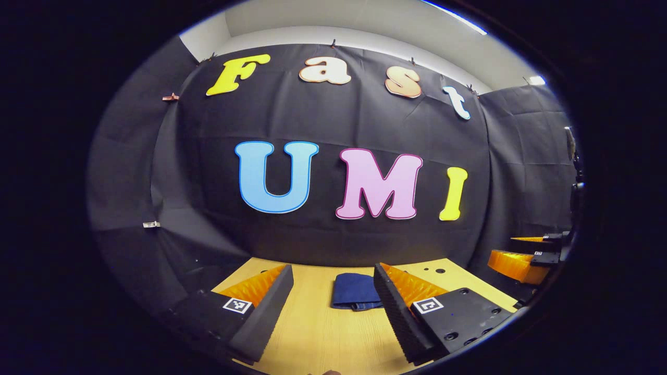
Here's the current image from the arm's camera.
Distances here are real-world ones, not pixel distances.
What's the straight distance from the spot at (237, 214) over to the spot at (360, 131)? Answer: 26.7 inches.
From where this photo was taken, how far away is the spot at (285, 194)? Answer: 25.2 inches.
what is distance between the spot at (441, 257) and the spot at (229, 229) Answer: 44.4 inches.
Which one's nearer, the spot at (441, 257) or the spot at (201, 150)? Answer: The spot at (201, 150).
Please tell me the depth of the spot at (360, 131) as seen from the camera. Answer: 26.2 inches.
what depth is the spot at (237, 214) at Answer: 25.7 inches.
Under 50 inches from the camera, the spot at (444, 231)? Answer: Yes.
